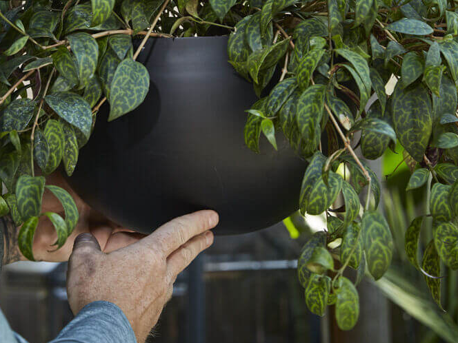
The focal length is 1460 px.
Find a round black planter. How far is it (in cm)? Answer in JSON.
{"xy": [188, 147], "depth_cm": 138.8}
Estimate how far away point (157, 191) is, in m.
1.41
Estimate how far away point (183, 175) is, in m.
1.40
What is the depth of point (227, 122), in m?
1.39
